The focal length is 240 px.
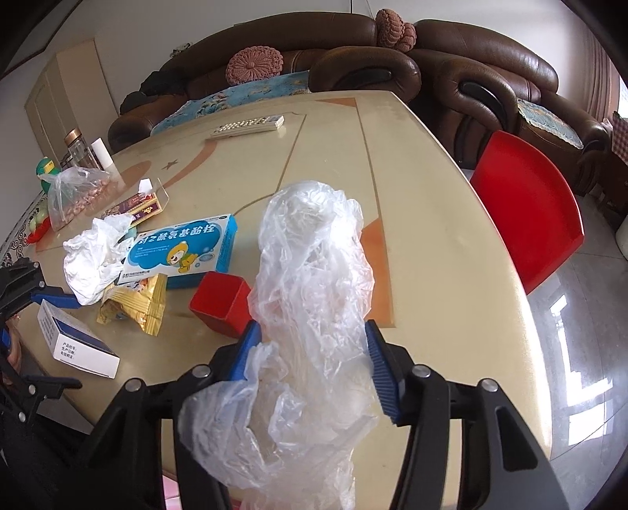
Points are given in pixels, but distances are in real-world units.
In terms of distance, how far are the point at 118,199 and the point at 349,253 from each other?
46.2 cm

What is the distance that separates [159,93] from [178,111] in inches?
12.47

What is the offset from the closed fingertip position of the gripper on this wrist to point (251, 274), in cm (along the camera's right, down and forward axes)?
(-4.7, -3.0, 5.0)

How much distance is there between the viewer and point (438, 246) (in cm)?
17.2

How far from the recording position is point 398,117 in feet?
1.191

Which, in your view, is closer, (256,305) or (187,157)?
(256,305)

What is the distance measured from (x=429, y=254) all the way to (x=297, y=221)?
107 millimetres

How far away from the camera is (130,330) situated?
0.523 ft

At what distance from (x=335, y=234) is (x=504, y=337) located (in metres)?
0.134

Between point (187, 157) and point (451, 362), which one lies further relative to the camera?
point (187, 157)

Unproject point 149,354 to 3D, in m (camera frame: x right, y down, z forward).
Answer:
(-0.123, 0.068, 0.145)

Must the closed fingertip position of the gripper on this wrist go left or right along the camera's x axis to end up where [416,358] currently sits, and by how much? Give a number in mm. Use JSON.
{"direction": "right", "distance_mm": 61}

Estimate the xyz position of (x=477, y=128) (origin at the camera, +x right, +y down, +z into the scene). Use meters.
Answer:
(0.818, -0.673, 0.828)

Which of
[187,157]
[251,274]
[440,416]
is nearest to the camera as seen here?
[440,416]

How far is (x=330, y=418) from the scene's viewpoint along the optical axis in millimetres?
81

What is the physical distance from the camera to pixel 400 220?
7.67 inches

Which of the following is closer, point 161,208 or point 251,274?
point 251,274

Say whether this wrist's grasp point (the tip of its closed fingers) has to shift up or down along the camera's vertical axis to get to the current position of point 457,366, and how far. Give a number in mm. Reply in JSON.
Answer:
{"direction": "down", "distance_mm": 24}

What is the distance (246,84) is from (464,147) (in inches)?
47.33

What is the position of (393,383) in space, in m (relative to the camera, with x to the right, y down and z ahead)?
(0.028, 0.040, 0.071)

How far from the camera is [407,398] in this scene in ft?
0.217

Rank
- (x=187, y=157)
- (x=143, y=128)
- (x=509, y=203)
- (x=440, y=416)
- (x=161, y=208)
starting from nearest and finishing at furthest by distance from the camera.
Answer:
(x=440, y=416) < (x=161, y=208) < (x=509, y=203) < (x=187, y=157) < (x=143, y=128)

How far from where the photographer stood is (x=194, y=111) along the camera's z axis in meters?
0.968

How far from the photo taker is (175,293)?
0.178m

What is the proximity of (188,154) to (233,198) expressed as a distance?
0.799ft

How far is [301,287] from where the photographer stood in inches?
4.18

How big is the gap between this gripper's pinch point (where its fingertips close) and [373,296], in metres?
0.050
